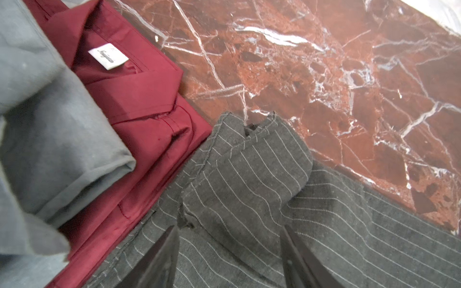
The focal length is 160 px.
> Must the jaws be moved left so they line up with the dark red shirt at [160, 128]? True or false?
true
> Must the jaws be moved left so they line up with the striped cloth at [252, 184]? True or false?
false
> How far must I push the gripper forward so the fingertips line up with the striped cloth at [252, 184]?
about 5.1 cm
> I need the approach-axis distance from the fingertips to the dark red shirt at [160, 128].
about 7.5 cm
